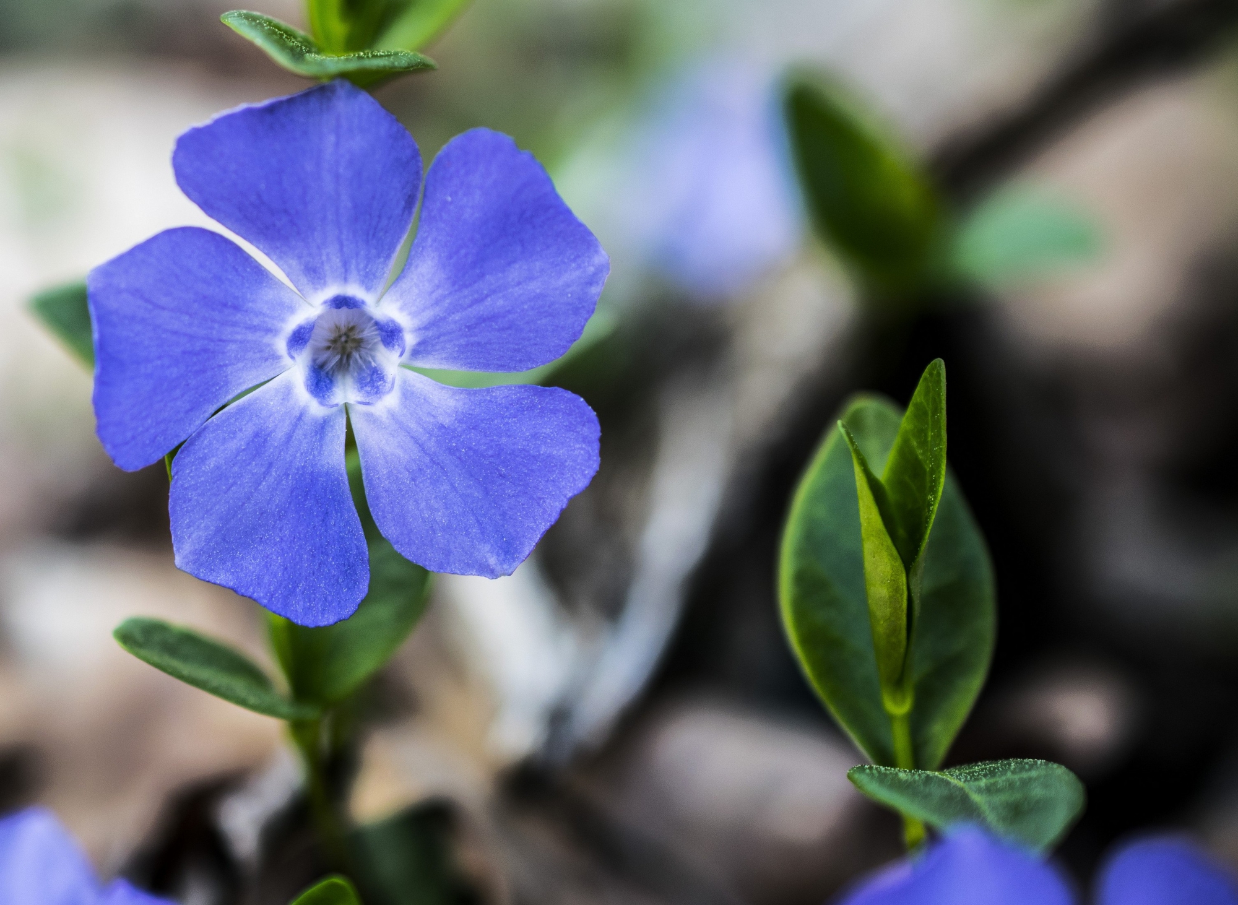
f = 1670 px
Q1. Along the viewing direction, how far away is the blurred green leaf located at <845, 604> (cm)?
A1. 10.0 centimetres

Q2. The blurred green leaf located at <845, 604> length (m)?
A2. 0.022 metres

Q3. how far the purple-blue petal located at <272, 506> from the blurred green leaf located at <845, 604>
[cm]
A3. 3.4 centimetres

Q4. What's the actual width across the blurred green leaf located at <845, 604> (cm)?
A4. 1.3 centimetres

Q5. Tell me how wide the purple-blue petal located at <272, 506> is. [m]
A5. 0.010 metres

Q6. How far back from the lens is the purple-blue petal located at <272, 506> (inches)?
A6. 3.5 inches

